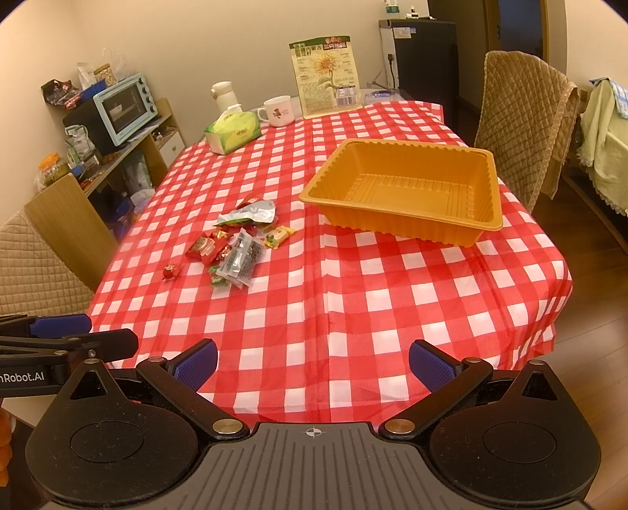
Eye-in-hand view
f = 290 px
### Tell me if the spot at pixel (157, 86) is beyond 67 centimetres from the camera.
Yes

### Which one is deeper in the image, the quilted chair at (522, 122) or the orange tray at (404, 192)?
The quilted chair

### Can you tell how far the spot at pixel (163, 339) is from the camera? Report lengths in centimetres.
About 36 centimetres

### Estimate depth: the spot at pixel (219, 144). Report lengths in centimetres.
About 73 centimetres

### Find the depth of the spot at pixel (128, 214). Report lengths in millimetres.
About 1178 millimetres

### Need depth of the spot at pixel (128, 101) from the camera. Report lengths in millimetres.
About 1114 millimetres

